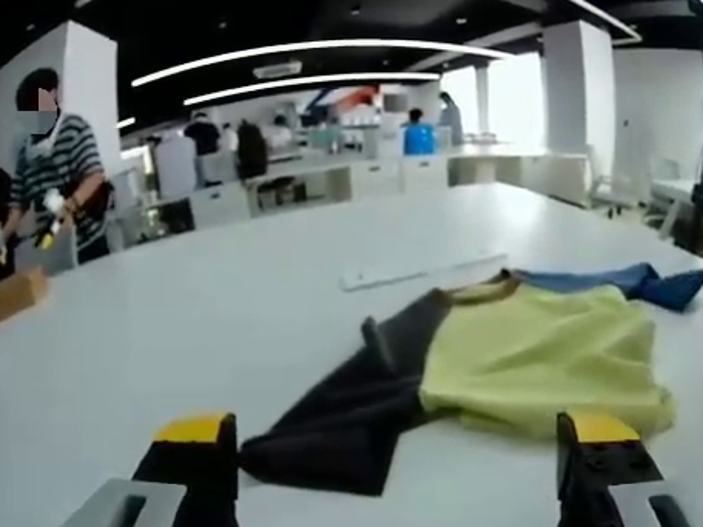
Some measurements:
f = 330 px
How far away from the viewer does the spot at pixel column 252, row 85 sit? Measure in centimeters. 523.8 cm.
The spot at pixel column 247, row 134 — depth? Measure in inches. 81.5 in.
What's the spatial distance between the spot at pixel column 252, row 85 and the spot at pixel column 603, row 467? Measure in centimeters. 648.2 cm.
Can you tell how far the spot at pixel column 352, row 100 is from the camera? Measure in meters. 5.575 m.
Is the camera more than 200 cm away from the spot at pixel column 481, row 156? Yes.
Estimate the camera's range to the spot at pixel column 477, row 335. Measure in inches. 13.4 in.
